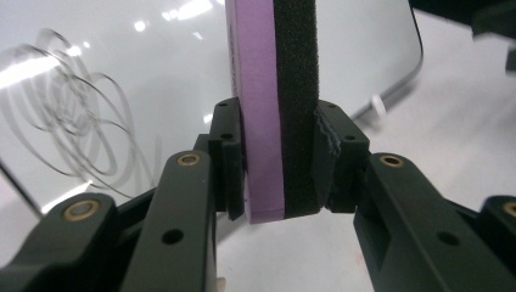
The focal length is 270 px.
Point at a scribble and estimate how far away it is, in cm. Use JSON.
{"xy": [68, 102], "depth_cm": 15.6}
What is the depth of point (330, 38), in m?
0.249
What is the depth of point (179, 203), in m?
0.062
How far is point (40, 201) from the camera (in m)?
0.152
